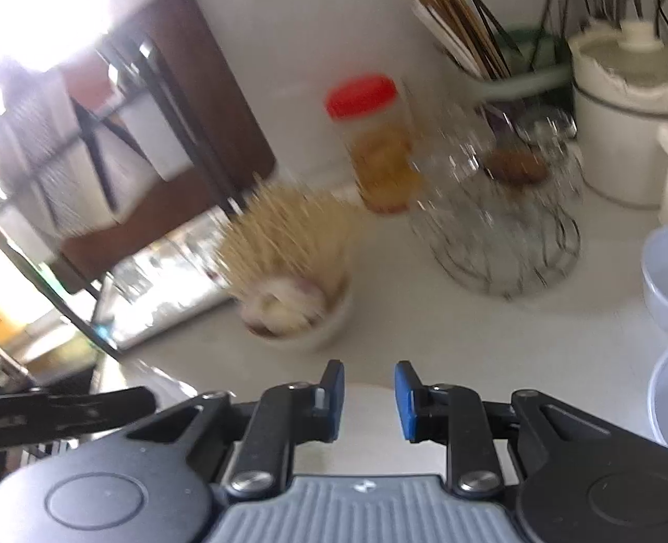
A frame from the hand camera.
Please report the distance between the lens and the spot at (463, 9). Answer in centimetres.
approx. 37.1 centimeters
Quick one: depth of the spot at (173, 262), in centimetres?
approx. 51.8 centimeters
How far is the spot at (364, 21) from me, looking through this camera, in centimetres?
approx. 43.1 centimeters
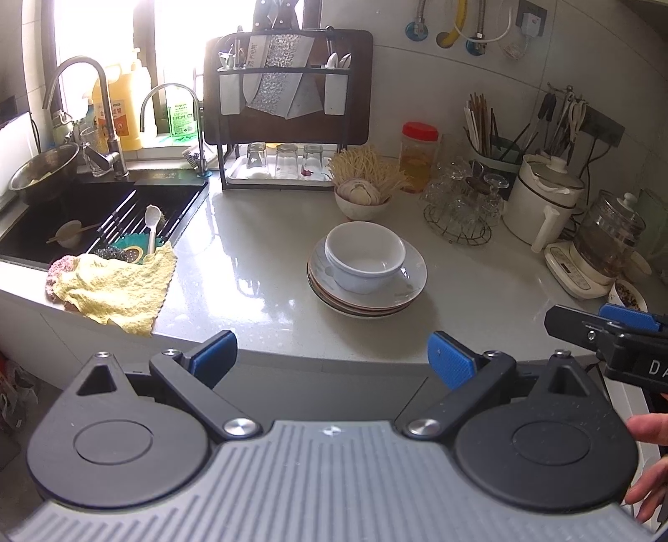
Please report the distance between the lens and the spot at (513, 247). Answer in centimetres.
approx. 64.6 centimeters
Quick one: depth of the spot at (459, 378), in centimetres?
approx. 10.7 centimeters
How far is the spot at (98, 377) from me, looking through this camera, in centimetres?
approx. 7.3 centimeters
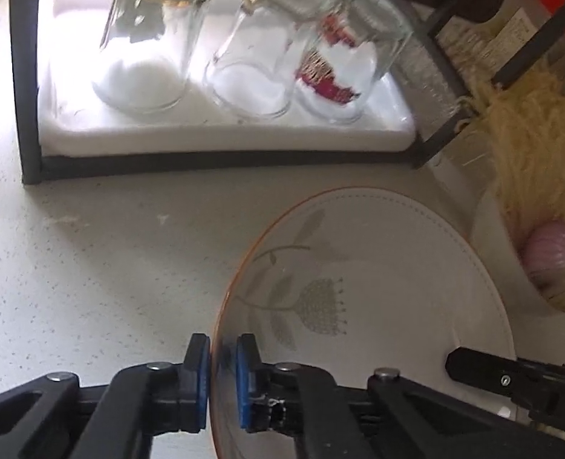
Please report the distance between the lens and the spot at (190, 449). Answer in centimetres.
approx. 19.2 centimeters
Quick one: depth of the spot at (140, 49), in centimetres?
approx. 24.5 centimeters
How far is the spot at (368, 133) from me, looking through this camera, in centimetres?
approx. 30.7 centimeters
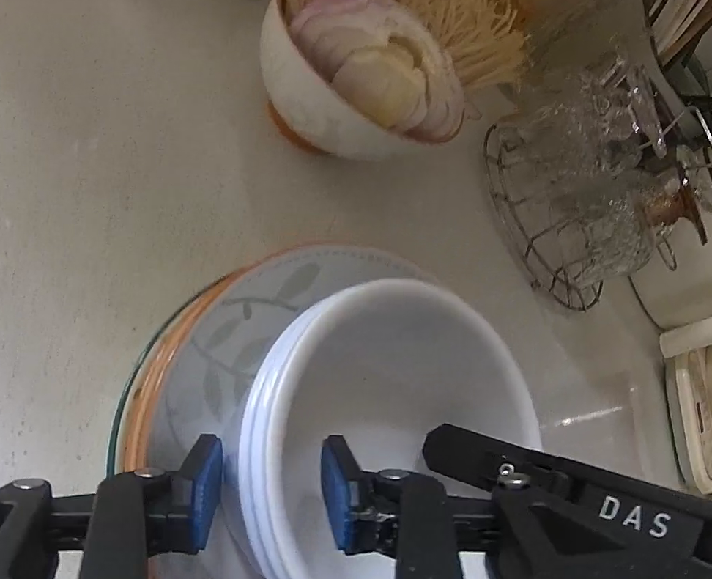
Please report the distance between the lens and the spot at (171, 189). Answer in centimetres.
approx. 23.2 centimeters
Quick one: depth of the spot at (27, 26), in centimetres?
approx. 21.1 centimeters
How far is the spot at (94, 205) from me, looking through this camera, in centimetres?
approx. 20.7 centimeters
